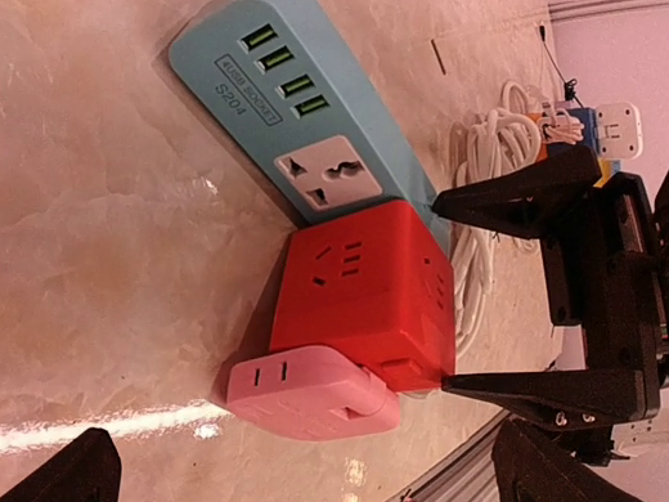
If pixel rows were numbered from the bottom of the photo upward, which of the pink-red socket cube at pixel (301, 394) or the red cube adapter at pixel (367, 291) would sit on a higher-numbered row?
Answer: the red cube adapter
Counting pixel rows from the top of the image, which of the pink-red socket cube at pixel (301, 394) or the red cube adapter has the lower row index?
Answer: the red cube adapter
